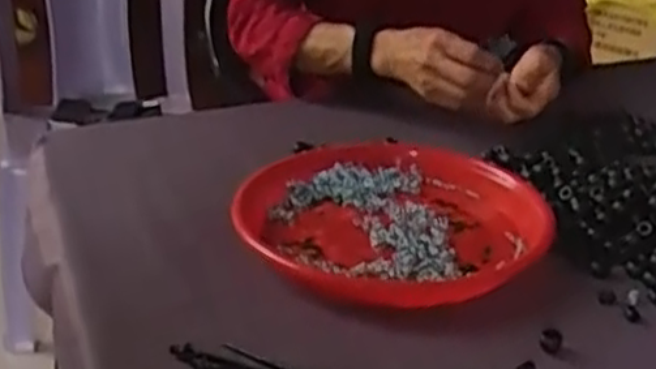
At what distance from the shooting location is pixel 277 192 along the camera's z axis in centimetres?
80.4

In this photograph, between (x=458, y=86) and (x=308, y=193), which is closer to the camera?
(x=308, y=193)

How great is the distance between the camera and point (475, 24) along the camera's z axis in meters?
1.29

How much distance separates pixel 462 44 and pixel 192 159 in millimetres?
313

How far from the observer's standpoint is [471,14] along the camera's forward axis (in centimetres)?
126.4

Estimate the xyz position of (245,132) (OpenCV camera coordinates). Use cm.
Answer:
(-9.0, -5.7, 101.7)

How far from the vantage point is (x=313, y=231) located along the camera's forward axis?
0.77m

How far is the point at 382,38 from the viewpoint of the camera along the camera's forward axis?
95.1cm

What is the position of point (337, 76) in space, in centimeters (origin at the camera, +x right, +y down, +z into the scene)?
(1.0, -12.1, 103.9)

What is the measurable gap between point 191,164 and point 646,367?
53.7 centimetres

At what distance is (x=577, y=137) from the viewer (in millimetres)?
913

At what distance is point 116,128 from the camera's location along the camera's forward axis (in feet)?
3.36

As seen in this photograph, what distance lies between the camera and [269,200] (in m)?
0.79

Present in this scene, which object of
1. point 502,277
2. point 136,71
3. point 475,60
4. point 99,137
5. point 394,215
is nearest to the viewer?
point 502,277

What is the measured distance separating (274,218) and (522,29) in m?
0.50

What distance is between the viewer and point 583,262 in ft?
2.34

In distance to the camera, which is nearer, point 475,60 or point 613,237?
point 613,237

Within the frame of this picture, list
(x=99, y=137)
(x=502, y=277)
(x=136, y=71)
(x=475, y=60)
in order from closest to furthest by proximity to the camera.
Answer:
(x=502, y=277), (x=475, y=60), (x=99, y=137), (x=136, y=71)

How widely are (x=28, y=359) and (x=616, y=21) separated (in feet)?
4.00

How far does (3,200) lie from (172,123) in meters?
0.61

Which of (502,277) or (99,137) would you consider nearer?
(502,277)

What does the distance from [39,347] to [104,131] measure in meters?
0.66

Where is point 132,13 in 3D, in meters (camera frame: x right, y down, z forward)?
(-0.377, -0.330, 1.778)
